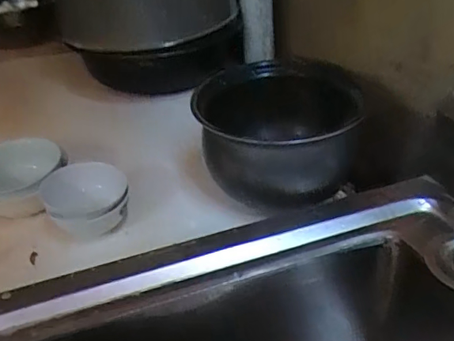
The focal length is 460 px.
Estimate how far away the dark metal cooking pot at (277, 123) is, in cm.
63.9
